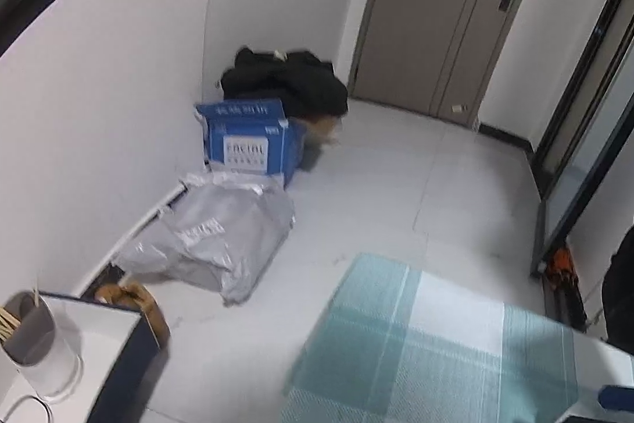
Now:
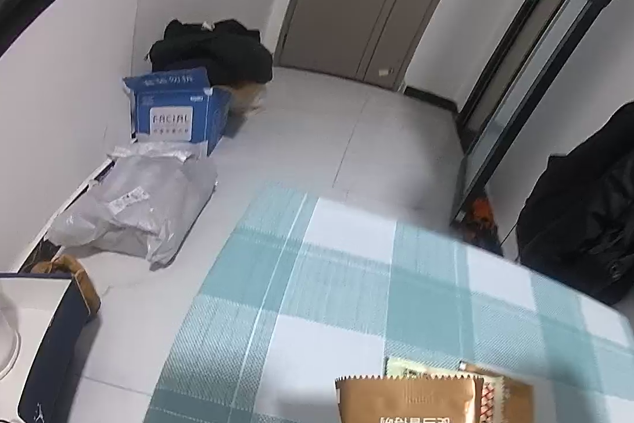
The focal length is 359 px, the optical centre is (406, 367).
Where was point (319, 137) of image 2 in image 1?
[397, 176]
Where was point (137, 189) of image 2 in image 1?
[211, 221]
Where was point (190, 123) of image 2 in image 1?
[266, 155]
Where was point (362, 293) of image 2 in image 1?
[473, 394]
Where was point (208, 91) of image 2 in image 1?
[283, 124]
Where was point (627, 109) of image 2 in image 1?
out of view
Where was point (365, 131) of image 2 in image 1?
[443, 170]
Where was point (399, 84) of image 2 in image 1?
[473, 121]
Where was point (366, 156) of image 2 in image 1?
[445, 198]
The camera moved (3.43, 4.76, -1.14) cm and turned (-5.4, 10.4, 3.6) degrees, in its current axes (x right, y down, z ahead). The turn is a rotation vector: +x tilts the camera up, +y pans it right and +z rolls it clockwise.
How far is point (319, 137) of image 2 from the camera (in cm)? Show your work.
In image 1: (397, 176)
Lens distortion: too large to triangulate
Estimated depth ~ 116.7 cm
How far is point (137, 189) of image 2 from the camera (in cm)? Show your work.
In image 1: (211, 221)
Lens distortion: too large to triangulate
Estimated depth ~ 57.8 cm
